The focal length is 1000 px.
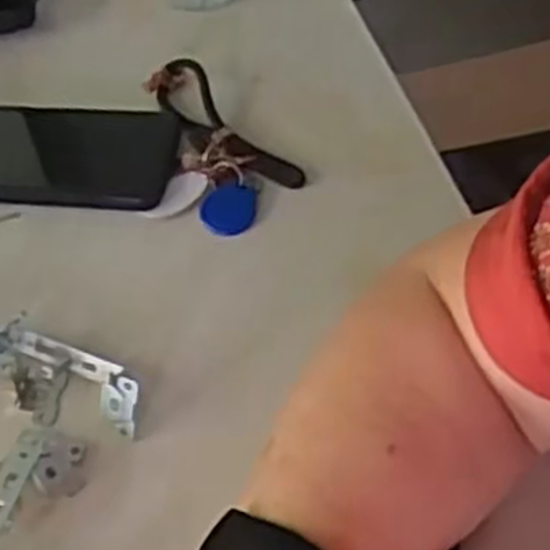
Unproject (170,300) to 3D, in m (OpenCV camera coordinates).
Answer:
(-0.056, 0.014, 0.535)

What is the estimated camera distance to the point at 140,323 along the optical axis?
521mm

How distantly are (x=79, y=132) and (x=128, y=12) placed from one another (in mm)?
119

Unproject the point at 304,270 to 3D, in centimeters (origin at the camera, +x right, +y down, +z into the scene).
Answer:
(1.6, -0.2, 55.6)

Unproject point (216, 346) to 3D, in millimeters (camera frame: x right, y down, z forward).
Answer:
(-30, 37, 514)

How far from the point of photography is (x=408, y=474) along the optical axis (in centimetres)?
37.4

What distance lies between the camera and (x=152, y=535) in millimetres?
435

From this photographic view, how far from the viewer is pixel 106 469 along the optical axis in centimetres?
46.2

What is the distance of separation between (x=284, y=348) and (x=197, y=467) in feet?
0.284

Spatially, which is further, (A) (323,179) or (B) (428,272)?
(A) (323,179)

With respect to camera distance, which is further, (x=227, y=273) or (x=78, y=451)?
(x=227, y=273)

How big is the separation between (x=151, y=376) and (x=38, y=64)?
10.94 inches

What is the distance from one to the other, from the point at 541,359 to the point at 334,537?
9.8cm

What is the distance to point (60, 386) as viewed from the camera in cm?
49.0

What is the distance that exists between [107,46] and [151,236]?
0.582 ft

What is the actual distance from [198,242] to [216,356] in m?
0.080

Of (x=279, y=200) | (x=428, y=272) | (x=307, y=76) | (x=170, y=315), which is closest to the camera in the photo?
(x=428, y=272)

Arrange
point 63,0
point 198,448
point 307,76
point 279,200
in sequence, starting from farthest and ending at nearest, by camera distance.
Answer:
point 63,0, point 307,76, point 279,200, point 198,448

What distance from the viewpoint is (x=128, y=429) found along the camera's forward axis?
18.37 inches

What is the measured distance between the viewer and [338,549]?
346 millimetres

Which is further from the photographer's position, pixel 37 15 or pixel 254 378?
pixel 37 15

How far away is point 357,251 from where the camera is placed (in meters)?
0.562

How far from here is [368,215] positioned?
57.4cm
